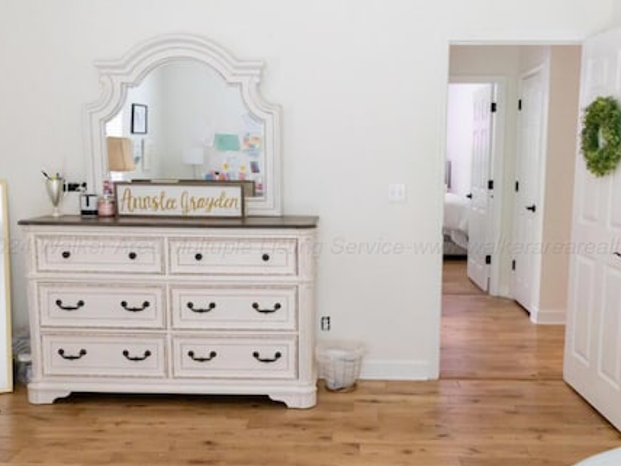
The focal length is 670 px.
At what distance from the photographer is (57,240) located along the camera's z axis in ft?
11.9

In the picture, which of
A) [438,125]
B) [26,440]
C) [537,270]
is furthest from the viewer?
[537,270]

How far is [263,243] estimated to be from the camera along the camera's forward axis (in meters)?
3.54

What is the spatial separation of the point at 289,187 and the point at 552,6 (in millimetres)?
1813

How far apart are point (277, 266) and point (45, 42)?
1908 millimetres

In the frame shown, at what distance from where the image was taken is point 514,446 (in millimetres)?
3136

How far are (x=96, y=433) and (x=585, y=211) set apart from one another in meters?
2.83

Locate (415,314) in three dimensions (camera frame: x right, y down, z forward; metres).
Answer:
(0.64, 0.49, 4.05)

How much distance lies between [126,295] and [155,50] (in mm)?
1396

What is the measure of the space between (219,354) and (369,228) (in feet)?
3.74

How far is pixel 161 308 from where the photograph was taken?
142 inches

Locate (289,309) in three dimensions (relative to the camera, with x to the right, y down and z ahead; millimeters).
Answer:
(-110, 407, 3554)

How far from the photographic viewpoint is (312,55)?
3.89 metres

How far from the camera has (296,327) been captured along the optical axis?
140 inches

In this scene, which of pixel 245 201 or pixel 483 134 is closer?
pixel 245 201

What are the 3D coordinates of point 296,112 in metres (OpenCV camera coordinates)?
(-0.08, -0.70, 3.92)

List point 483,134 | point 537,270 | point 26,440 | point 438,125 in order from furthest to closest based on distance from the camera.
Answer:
point 483,134 > point 537,270 > point 438,125 > point 26,440

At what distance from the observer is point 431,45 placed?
385 cm

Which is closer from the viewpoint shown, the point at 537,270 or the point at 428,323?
the point at 428,323

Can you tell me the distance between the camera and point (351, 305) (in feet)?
13.3

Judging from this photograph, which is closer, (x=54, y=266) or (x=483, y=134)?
(x=54, y=266)

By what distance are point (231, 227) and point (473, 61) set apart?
3433 mm

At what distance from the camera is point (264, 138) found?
390cm
